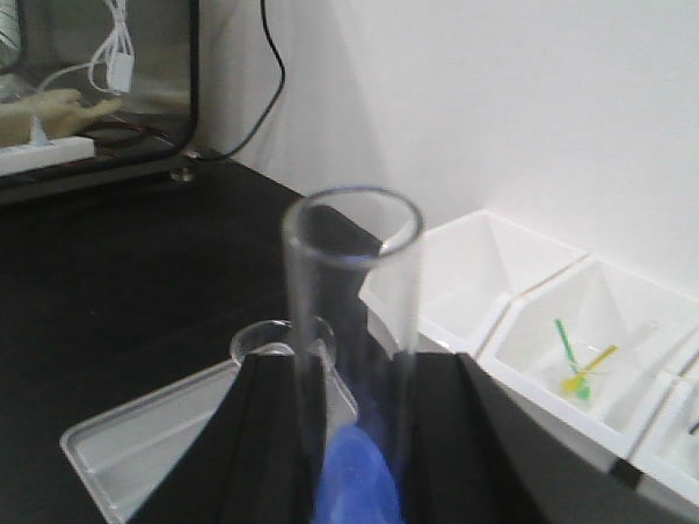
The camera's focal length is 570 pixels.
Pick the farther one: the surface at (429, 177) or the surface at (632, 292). the surface at (429, 177)
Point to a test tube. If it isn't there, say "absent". (352, 284)
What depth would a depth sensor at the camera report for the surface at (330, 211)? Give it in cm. approx. 10.9 cm
